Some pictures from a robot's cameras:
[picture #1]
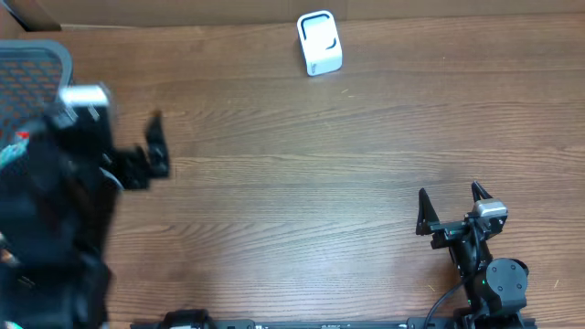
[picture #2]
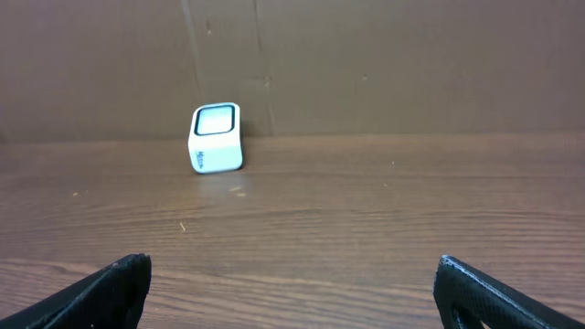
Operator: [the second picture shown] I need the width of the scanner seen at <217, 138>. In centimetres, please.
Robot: ~9.3 cm
